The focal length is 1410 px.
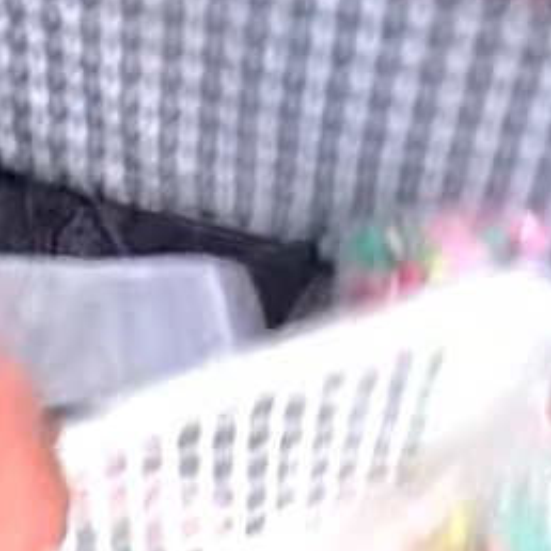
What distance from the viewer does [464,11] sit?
0.587 m

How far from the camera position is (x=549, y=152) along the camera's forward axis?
0.641 m

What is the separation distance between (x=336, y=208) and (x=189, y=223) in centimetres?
8.5

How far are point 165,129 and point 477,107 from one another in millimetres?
155

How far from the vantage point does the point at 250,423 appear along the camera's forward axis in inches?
14.43

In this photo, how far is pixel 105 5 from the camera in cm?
64.8

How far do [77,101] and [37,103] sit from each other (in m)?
0.024

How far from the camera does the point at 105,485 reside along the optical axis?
352mm

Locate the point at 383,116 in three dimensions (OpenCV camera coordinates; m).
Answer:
(0.048, -0.072, 0.645)

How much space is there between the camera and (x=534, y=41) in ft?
1.984

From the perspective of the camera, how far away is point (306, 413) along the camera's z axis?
1.220ft

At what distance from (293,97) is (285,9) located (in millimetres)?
47

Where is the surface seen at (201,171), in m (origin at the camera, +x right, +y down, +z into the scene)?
(-0.037, -0.052, 0.705)

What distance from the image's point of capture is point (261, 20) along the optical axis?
0.629 m

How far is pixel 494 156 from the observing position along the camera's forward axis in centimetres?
63.8

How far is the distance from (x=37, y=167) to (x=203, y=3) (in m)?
0.155

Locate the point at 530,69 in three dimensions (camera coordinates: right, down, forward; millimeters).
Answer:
(109, -88, 616)
